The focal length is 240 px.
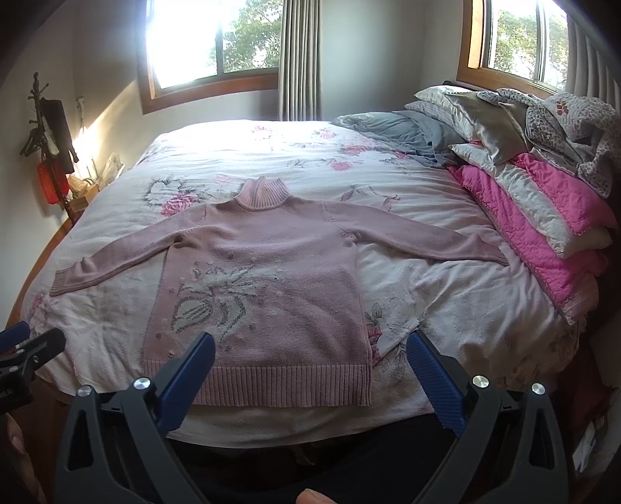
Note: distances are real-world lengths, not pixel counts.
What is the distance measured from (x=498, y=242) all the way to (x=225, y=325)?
30.87 inches

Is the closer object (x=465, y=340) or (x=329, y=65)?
(x=465, y=340)

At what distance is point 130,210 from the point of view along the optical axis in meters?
0.60

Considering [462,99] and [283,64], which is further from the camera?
[283,64]

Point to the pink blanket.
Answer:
(522, 238)

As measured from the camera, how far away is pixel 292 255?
1.731 ft

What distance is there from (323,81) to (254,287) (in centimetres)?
195.0

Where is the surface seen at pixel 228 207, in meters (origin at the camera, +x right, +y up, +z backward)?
(-0.236, 0.161, -0.639)

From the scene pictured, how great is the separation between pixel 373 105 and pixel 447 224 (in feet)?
5.82

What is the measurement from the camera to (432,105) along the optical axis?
3.115 ft

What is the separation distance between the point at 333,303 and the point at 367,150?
76.9cm

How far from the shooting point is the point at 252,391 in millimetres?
364

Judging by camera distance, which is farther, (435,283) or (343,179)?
(343,179)

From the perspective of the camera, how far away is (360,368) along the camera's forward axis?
0.38 metres

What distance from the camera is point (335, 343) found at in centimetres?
40.4

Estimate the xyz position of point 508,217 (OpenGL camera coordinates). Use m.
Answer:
(0.645, 0.154, -0.570)

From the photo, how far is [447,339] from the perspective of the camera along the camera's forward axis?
400 mm

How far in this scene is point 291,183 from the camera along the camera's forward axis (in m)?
0.74
